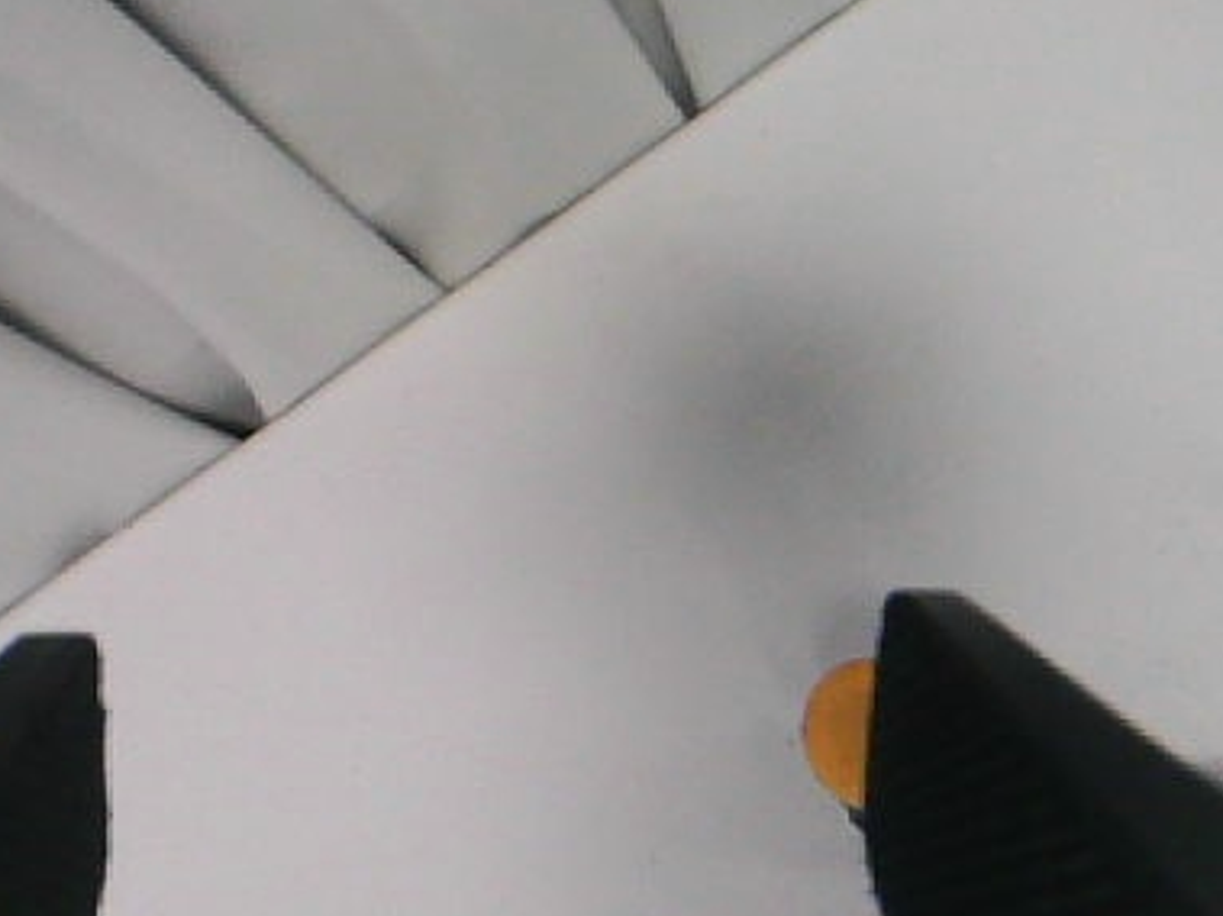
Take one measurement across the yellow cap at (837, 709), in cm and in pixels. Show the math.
Actual size ≈ 3.4 cm
Edges: (832, 790), (841, 664)
Apparent size = √((841 − 832)² + (790 − 664)²) = 126 px
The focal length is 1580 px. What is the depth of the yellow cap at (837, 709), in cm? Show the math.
Depth = focal length × actual size / apparent size = 1580 × 3.4 / 126 = 42.6 cm
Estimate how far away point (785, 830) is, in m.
0.500
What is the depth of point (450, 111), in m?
0.537
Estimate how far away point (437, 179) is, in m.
0.568
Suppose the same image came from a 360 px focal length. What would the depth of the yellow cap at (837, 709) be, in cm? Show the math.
Depth = focal length × actual size / apparent size = 360 × 3.4 / 126 = 9.7 cm
